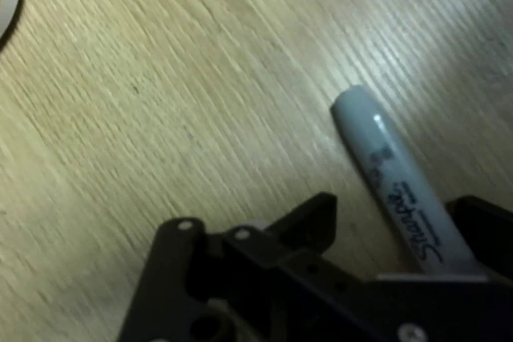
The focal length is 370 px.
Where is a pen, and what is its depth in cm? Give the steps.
Position in the image: (403, 185)
Endpoints: (380, 203), (425, 175)
Size in the image = √((425 - 380)² + (203 - 175)²) = 53 px
Actual size ≈ 2.0 cm
Depth = focal length × actual size / size in the image = 370 × 2.0 / 53 = 14.0 cm
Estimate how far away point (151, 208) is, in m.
0.151
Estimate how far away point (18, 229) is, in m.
0.151
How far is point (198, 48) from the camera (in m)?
0.153
